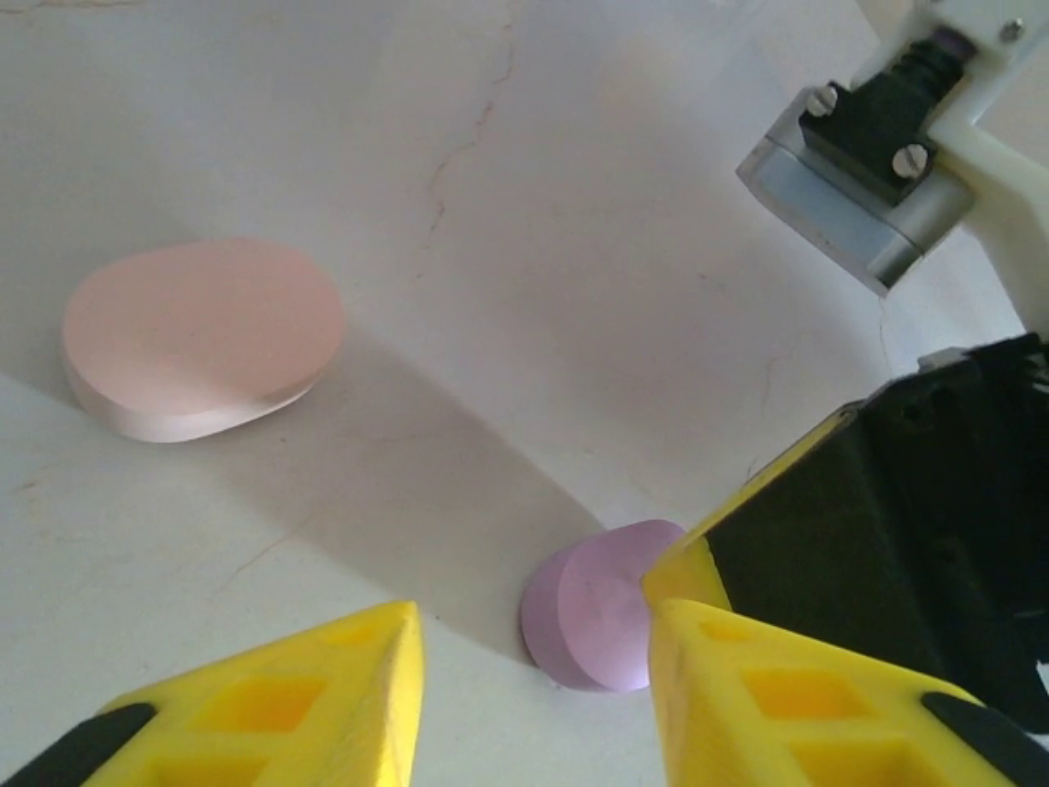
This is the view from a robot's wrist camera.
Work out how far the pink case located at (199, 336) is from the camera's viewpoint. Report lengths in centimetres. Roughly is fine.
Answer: Depth: 14 cm.
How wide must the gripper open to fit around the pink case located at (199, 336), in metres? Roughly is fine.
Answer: Just about 0.06 m.
